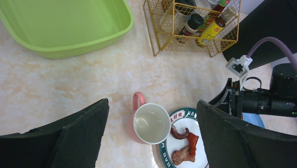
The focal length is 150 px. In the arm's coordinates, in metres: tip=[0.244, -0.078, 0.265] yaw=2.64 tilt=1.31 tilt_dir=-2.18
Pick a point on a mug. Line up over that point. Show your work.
Mug: pixel (151, 123)
Spot straight below the gripper: (112, 131)
Offset right in the image ≈ 0.088 m
Offset up in the image ≈ 0.021 m
Image right, in the arm's axes = (cos(yaw), sin(yaw)) = (cos(2.64), sin(2.64)) = (-0.877, 0.481)
Image up, in the arm's axes = (-sin(yaw), cos(yaw)) = (-0.481, -0.877)
Move = offset right × image right + offset up × image up = 0.088 × (-0.877, 0.481) + 0.021 × (-0.481, -0.877) = (-0.087, 0.024) m
New position = tip + move = (0.244, -0.078) + (-0.087, 0.024) = (0.157, -0.054) m
Distance to move = √((-0.087)² + 0.024²) = 0.090 m
Already lined up (within 0.02 m)? 0.090 ≥ 0.02, so no
